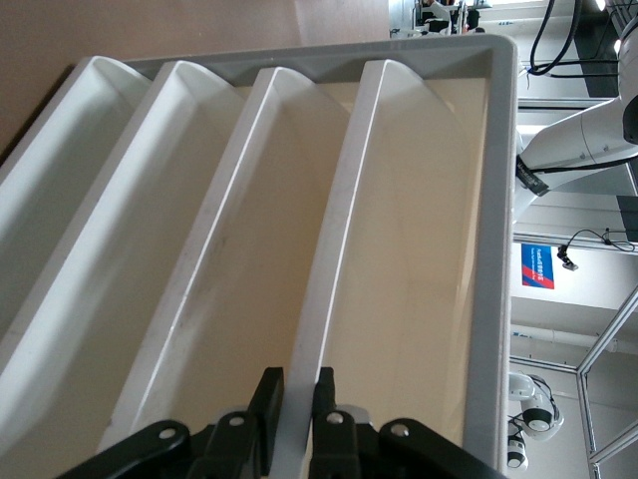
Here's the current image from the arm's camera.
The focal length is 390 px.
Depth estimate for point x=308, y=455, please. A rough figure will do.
~135 mm

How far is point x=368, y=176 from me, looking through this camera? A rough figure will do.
~205 mm

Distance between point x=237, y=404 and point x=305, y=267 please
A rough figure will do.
~93 mm

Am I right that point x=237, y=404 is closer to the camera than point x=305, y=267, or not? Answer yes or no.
yes

